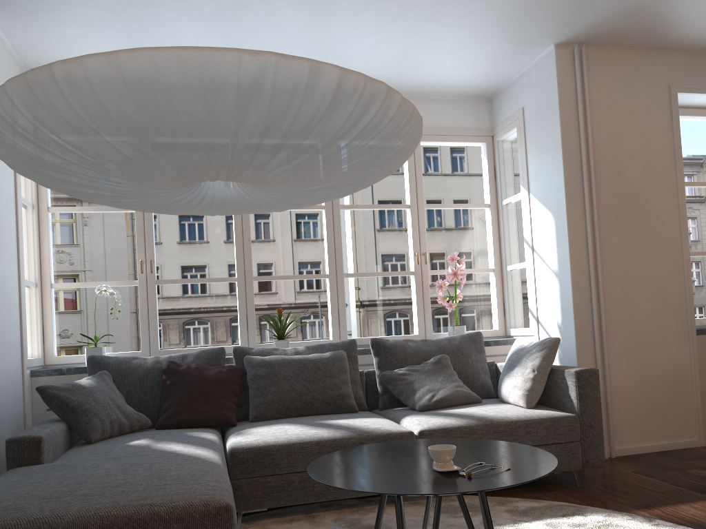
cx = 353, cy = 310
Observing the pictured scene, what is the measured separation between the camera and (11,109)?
162 centimetres

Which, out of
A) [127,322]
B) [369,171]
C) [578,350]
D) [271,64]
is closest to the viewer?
[271,64]

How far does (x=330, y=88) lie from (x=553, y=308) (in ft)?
10.2

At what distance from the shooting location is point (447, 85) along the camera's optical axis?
185 inches

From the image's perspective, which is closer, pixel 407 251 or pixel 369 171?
pixel 369 171

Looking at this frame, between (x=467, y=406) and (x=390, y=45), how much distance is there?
93.6 inches

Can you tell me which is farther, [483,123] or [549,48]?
[483,123]

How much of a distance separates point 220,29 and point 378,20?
37.5 inches

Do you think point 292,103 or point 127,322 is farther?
point 127,322

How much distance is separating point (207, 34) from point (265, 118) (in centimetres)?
247

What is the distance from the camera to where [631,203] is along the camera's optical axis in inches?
165

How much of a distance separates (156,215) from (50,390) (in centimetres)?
5949

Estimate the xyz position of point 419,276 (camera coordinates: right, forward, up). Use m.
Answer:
(0.53, 4.81, 0.27)

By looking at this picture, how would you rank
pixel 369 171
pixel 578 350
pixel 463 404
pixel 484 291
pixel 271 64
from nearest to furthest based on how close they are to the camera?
pixel 271 64
pixel 369 171
pixel 463 404
pixel 578 350
pixel 484 291

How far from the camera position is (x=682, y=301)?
4.25m

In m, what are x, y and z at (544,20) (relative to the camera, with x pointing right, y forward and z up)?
(1.18, 3.77, 1.79)

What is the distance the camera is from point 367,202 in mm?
55522

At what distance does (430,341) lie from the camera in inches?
165

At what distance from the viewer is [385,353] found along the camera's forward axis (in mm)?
4066

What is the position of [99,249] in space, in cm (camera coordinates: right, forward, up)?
(-2410, 5798, 584)

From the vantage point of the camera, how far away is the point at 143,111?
5.08ft

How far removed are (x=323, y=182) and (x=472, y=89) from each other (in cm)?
319

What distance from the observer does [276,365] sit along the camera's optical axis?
3.75m
